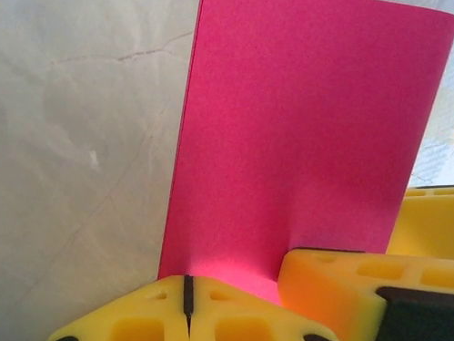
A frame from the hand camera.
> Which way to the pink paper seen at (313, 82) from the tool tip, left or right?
right
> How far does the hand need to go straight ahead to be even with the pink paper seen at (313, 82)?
26 millimetres
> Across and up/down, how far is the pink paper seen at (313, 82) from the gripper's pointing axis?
right: 33 millimetres, then up: 50 millimetres
